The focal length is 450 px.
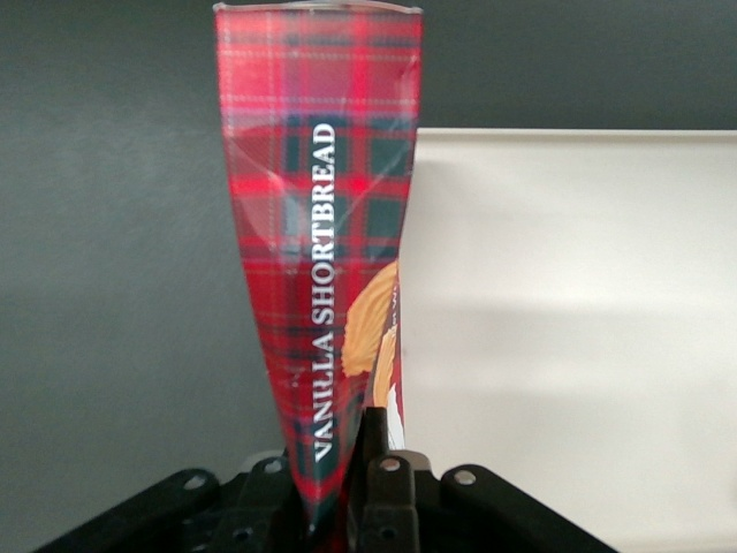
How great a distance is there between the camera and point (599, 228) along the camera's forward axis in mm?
273

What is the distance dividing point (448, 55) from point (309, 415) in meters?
0.232

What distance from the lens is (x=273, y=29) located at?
0.082m

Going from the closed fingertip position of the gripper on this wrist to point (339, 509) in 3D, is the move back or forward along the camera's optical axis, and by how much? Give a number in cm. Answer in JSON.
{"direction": "back", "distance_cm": 5.3}

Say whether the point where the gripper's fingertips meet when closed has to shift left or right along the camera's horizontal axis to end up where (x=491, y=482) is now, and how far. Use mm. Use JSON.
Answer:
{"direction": "right", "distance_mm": 41}

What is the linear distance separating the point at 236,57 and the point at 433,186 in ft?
0.626

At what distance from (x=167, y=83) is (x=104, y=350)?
157 mm

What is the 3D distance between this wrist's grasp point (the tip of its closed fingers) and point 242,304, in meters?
0.124

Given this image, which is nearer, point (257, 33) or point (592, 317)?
point (257, 33)

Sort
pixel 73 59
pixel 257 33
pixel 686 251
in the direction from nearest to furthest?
pixel 257 33 → pixel 73 59 → pixel 686 251

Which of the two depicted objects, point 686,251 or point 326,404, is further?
point 686,251

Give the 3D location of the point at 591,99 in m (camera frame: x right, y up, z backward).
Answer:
(0.131, 0.109, -0.265)

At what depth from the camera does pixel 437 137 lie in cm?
26.1

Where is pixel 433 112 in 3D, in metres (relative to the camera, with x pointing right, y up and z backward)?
(0.036, 0.099, -0.259)

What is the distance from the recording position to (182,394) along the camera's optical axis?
0.863 ft

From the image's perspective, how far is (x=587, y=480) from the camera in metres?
0.287

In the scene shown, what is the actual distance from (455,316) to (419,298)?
0.080 feet

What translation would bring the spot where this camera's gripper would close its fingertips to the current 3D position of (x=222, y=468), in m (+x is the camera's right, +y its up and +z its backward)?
(-0.078, -0.060, -0.105)

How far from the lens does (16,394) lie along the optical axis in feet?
0.837

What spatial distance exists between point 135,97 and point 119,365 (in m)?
0.153

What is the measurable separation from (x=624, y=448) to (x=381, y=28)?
0.302 metres

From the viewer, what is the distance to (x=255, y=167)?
0.289 ft

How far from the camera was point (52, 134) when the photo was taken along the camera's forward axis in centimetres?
24.7

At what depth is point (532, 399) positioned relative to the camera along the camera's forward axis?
276mm

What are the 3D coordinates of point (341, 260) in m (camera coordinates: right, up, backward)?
(-0.006, 0.005, -0.094)

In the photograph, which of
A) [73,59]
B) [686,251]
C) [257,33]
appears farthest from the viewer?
[686,251]

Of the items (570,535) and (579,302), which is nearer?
(570,535)
